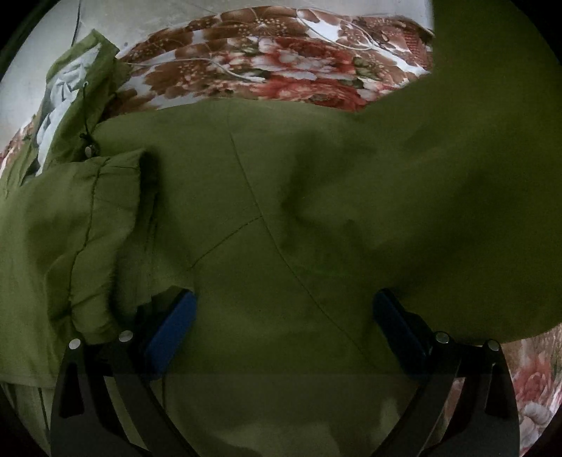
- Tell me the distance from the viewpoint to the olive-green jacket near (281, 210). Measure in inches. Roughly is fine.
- 5 inches
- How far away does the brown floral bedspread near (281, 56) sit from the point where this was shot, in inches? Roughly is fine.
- 11 inches
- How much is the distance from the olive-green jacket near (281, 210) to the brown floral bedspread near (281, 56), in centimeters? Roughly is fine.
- 31 centimeters
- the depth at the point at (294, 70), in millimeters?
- 262 millimeters
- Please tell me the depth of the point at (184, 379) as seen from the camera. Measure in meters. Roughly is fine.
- 0.09 meters
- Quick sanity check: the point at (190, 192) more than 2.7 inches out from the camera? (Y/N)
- Y
